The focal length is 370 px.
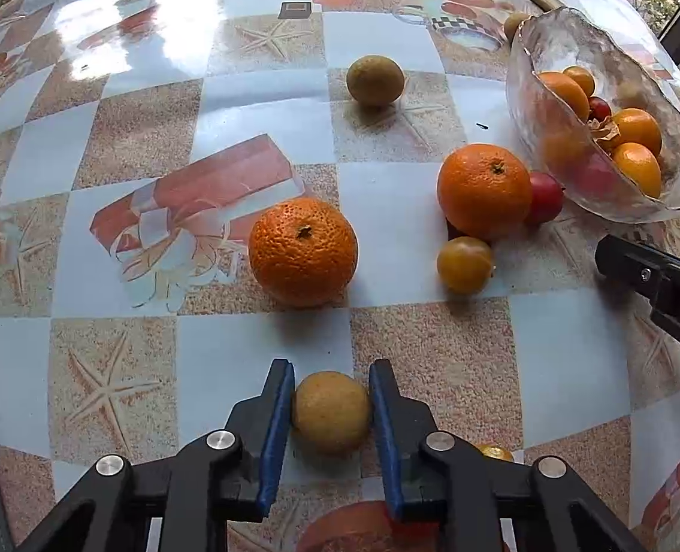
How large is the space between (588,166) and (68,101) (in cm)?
27.9

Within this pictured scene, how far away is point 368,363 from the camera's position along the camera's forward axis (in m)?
0.131

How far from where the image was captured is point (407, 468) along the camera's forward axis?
2.93 inches

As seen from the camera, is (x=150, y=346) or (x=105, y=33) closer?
(x=150, y=346)

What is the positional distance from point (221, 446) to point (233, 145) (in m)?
0.130

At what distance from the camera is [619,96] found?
6.52 inches

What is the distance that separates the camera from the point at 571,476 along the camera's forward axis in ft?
0.200

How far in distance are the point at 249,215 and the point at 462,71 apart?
0.482ft

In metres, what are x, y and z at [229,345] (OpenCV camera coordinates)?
(-0.041, 0.026, 0.130)

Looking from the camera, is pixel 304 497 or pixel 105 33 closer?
pixel 304 497

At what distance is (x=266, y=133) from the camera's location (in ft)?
0.522

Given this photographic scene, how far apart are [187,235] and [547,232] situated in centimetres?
16.0

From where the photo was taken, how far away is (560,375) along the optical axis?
0.435 ft

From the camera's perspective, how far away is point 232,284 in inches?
5.41

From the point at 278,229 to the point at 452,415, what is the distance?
92 mm

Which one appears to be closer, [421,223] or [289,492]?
[289,492]

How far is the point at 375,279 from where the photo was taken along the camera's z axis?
14.1cm

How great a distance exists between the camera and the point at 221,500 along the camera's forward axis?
6.5 cm

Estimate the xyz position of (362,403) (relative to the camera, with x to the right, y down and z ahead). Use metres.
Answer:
(0.007, 0.039, 0.108)

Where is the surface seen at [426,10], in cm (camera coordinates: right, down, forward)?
(6.0, -18.2, 20.1)

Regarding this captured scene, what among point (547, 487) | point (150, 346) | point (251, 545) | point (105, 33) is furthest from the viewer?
point (105, 33)

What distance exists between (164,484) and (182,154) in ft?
0.458

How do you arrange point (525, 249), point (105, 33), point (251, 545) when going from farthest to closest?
1. point (105, 33)
2. point (525, 249)
3. point (251, 545)
